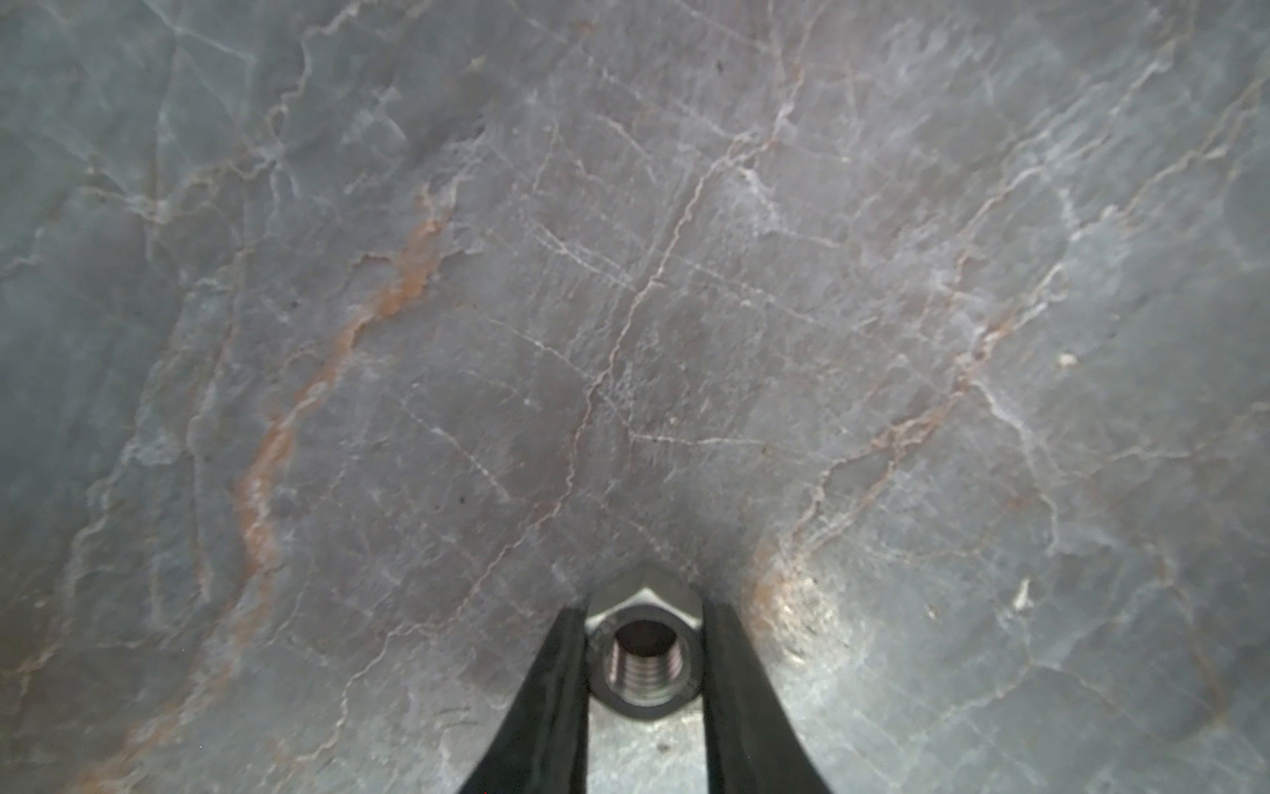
Query: Measure the width of the domed silver nut from the image. (Unit: inches)
Result: 0.8
